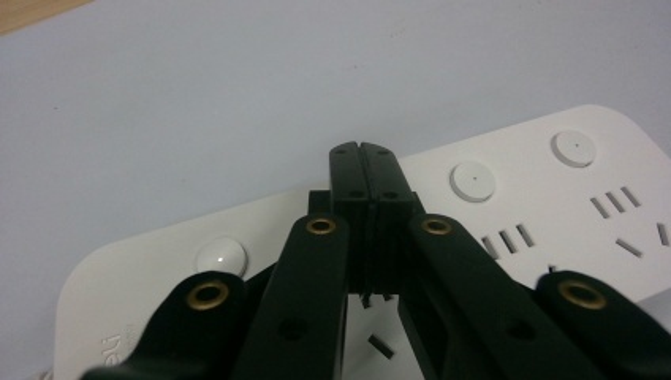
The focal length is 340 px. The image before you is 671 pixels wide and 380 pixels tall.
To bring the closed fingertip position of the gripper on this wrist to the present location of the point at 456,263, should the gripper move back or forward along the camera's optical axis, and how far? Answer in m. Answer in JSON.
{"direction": "back", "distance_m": 0.043}

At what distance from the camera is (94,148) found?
0.159m

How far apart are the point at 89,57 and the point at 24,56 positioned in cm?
3.6

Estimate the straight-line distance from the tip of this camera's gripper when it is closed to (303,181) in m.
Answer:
0.048

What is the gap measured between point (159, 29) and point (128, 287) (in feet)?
0.538

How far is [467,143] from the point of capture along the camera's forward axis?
0.126 meters

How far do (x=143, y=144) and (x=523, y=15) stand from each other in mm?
228

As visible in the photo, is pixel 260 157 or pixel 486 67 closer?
pixel 260 157

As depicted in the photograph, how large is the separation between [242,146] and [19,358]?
110mm

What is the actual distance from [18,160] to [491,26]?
0.257 meters

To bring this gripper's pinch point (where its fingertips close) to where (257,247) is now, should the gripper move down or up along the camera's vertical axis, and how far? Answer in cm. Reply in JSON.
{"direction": "down", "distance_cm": 2.2}

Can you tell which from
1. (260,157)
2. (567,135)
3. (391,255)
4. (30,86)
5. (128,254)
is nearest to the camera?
(391,255)

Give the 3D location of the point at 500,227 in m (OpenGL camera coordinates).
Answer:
(0.053, -0.012, -0.111)

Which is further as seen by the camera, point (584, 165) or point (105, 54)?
point (105, 54)

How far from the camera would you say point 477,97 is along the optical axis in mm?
177

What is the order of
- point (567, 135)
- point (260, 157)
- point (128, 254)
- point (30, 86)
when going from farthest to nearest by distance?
point (30, 86), point (260, 157), point (567, 135), point (128, 254)

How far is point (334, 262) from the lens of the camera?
0.066 m

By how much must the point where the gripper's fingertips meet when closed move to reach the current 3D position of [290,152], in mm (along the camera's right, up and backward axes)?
(-26, 13, -51)

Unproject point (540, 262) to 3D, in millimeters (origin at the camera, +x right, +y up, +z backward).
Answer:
(63, -22, -106)

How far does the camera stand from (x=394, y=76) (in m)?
0.183

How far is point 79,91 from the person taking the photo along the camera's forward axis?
0.578 feet

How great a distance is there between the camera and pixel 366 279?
8.5cm

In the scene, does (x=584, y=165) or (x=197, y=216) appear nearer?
(x=584, y=165)

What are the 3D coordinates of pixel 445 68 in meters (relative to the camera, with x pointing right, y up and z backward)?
(0.060, 0.066, -0.187)

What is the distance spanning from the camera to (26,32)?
198 mm

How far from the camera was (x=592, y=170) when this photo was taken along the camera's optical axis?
0.398 feet

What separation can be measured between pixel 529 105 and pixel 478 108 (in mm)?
27
